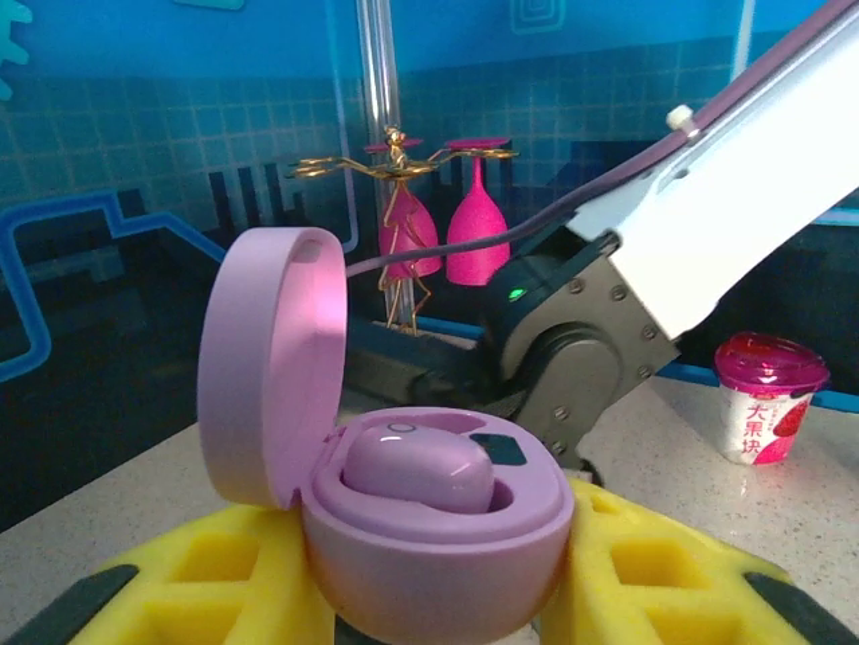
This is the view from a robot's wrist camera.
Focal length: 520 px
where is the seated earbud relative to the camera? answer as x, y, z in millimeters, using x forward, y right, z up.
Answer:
(75, -3, -20)
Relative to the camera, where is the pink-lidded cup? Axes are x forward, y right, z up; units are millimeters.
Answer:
(469, 310, -50)
